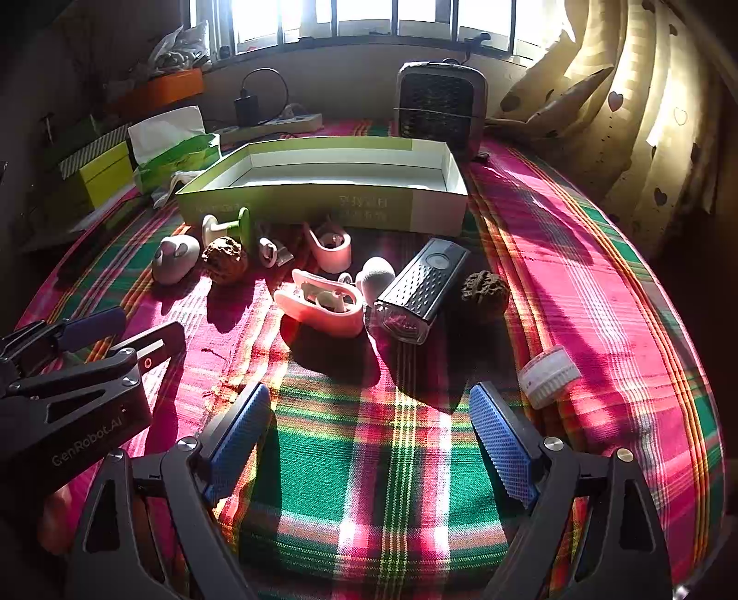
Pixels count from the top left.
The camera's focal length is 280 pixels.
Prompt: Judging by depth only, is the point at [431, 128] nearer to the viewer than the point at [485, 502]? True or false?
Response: false

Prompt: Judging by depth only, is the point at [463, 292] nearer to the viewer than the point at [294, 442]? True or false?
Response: false

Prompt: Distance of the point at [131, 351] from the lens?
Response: 8.9 centimetres

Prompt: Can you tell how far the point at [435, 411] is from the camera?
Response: 11.2 centimetres

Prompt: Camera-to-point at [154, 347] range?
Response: 10.7 centimetres

